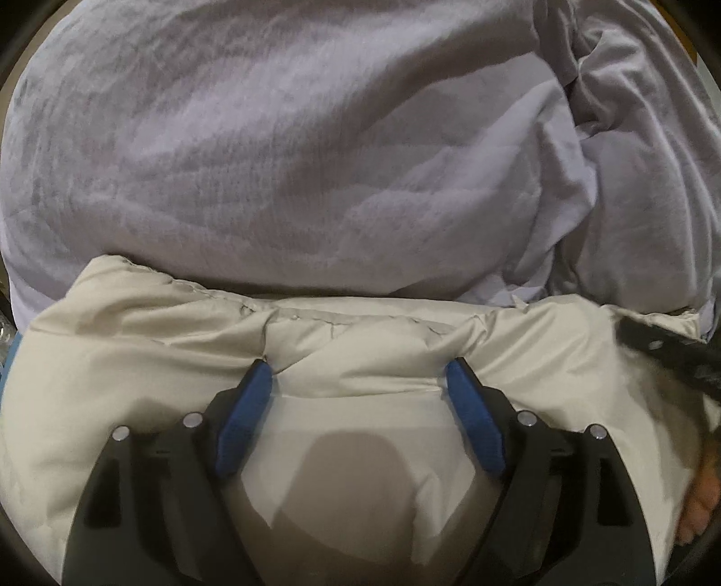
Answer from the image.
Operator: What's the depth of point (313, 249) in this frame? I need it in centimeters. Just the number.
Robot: 11.7
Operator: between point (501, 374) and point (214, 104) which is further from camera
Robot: point (501, 374)
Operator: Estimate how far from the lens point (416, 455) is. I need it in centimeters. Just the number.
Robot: 9.0
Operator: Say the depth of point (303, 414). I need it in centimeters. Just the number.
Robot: 10.2
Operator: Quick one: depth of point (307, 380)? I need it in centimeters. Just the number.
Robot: 10.9
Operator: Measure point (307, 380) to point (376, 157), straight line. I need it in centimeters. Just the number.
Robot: 9.5
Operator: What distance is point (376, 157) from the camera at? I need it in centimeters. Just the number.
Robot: 10.1
